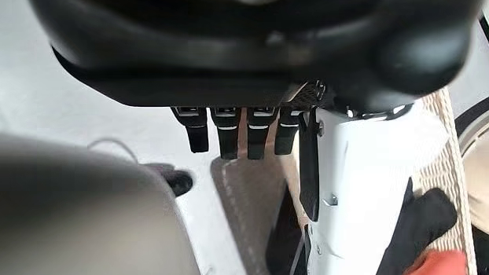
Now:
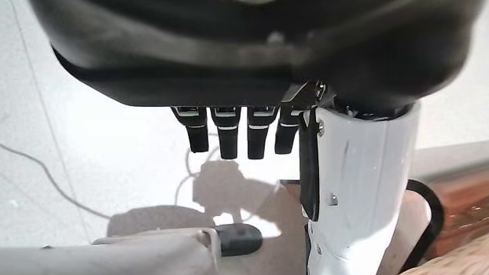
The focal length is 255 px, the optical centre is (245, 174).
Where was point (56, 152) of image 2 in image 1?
out of view
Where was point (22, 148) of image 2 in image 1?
out of view
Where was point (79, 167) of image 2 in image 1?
[8, 87]
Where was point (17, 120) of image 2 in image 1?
out of view
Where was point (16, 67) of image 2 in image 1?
out of view
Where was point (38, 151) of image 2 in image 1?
out of view
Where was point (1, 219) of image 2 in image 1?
out of view
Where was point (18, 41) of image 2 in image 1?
out of view
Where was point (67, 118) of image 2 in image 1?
out of view
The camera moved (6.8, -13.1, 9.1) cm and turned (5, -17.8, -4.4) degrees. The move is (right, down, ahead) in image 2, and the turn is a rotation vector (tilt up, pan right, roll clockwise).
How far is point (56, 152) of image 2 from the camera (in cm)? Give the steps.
In image 1: out of view, so can't triangulate
Depth by eye ≈ 50.7 cm
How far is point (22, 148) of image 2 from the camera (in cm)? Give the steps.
In image 1: out of view, so can't triangulate
Depth by eye ≈ 50.3 cm
